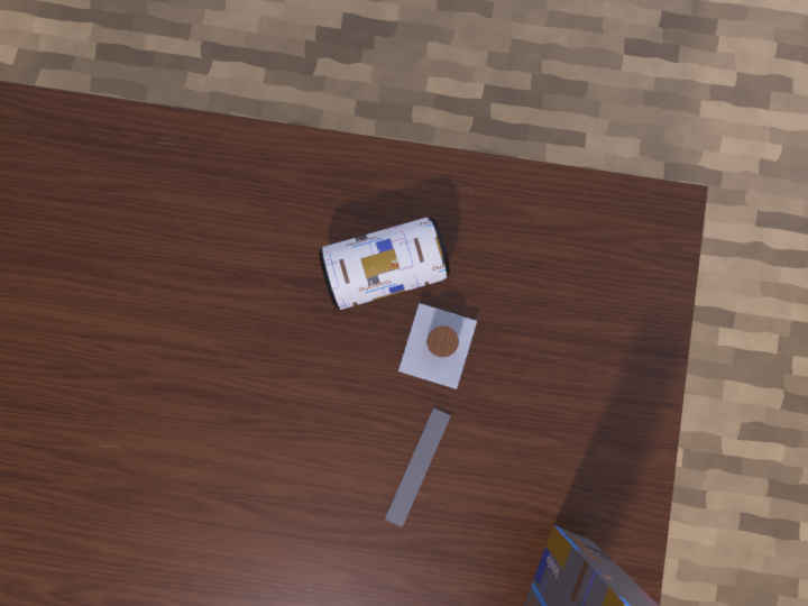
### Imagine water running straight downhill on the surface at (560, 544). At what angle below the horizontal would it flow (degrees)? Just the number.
90

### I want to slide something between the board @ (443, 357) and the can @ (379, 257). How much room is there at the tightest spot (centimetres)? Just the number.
1.8

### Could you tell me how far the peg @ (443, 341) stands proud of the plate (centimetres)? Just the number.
2.5

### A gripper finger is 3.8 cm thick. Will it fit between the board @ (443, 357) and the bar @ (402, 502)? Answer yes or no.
No

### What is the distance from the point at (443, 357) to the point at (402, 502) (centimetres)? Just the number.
15.6

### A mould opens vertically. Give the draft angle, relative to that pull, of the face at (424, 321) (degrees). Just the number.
90

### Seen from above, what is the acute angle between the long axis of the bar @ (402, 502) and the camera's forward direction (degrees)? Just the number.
22

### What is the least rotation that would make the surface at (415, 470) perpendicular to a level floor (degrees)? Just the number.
90

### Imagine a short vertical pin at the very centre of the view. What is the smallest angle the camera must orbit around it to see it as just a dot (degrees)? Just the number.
5

